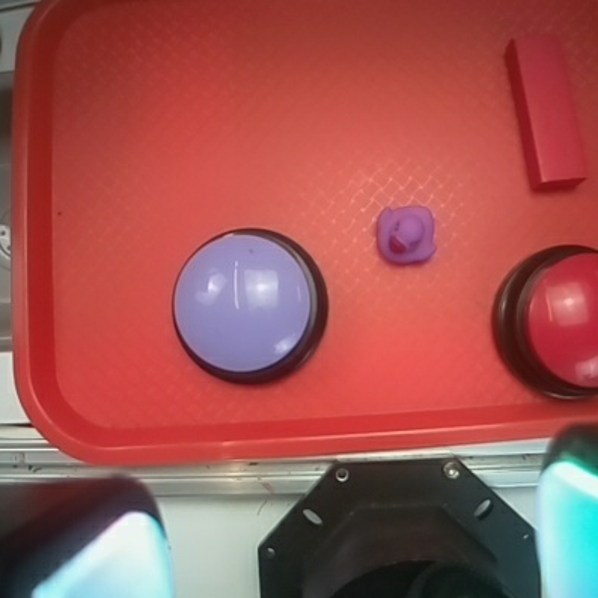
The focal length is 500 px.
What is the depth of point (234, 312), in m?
0.256
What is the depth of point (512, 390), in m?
0.291
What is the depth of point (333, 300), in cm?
29.1
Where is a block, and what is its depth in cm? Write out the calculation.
Location: (546, 113)
Edge pixels: (531, 34), (561, 187)
Size in the image = √((561 - 531)² + (187 - 34)²) = 156 px
Actual size ≈ 9.4 cm
Distance = focal length · actual size / size in the image = 500 · 9.4 / 156 = 30.1 cm
